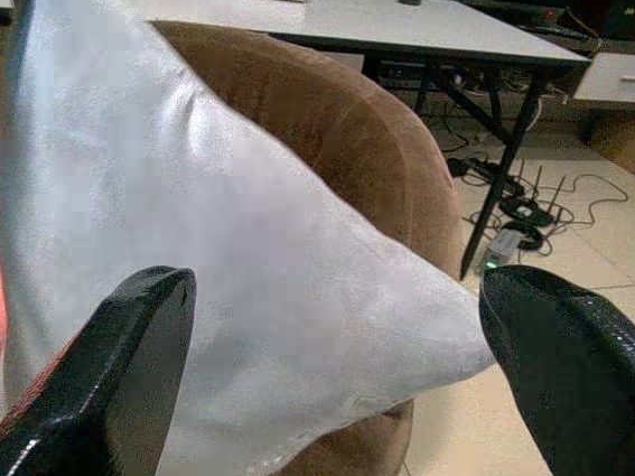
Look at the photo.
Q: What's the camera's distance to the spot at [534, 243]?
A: 162.8 cm
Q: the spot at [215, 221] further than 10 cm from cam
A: Yes
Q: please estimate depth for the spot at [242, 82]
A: 74.4 cm
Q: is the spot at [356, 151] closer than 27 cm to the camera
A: No
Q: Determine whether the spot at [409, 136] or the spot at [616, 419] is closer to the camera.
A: The spot at [616, 419]
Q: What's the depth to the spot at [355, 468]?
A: 56.4 cm
